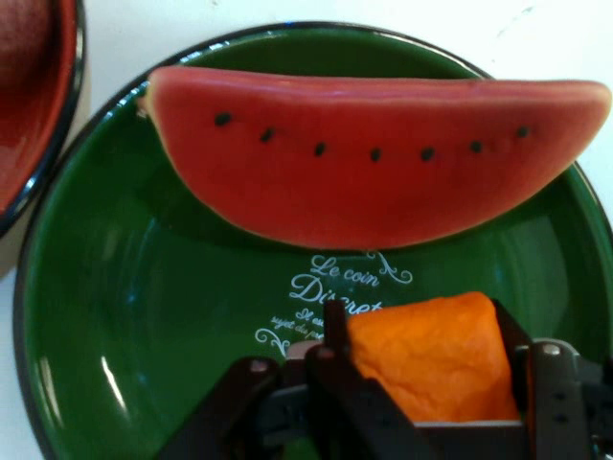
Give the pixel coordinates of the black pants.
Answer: This photo doesn't show any black pants.
Point to the red plate, then give the depth in inches.
Answer: (42, 115), 9.3 in
Give a pixel on the orange block, and its distance along the optical axis in inches.
Answer: (431, 356), 6.0 in
watermelon slice visible?
Answer: Yes.
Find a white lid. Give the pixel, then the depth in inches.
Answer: I don't see any white lid in this image.
Pixel (324, 234) or pixel (239, 156): which one is nearer the camera? Answer in a sentence.
Answer: Between pixel (324, 234) and pixel (239, 156), the one more in the foreground is pixel (239, 156).
